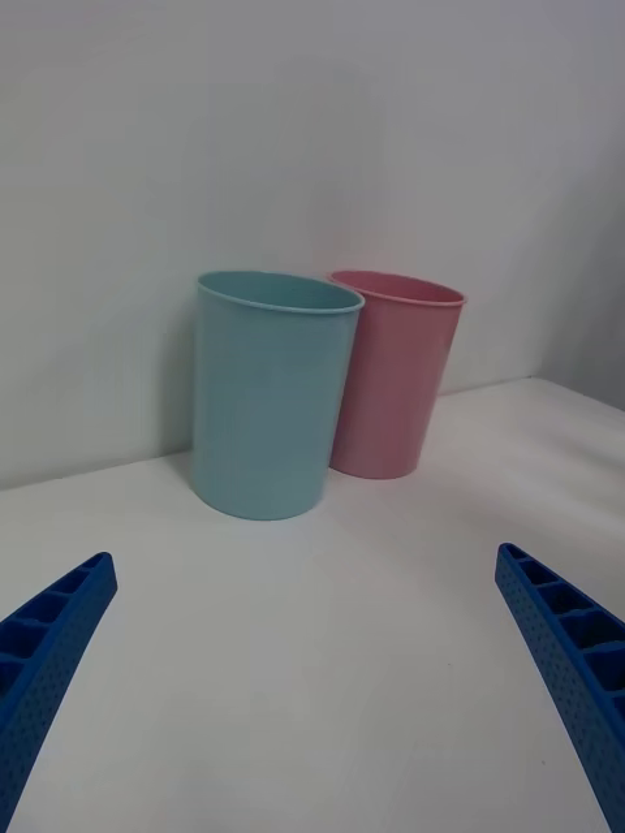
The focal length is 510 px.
With fingers that open to 20cm, is the light blue bin at x=270, y=374 narrow enough for the gripper to close around it?
a: Yes b: No
=> a
Where the light blue bin at x=270, y=374 is the reference, is the pink bin at x=402, y=342 right or left of it in the photo?
a: left b: right
=> b
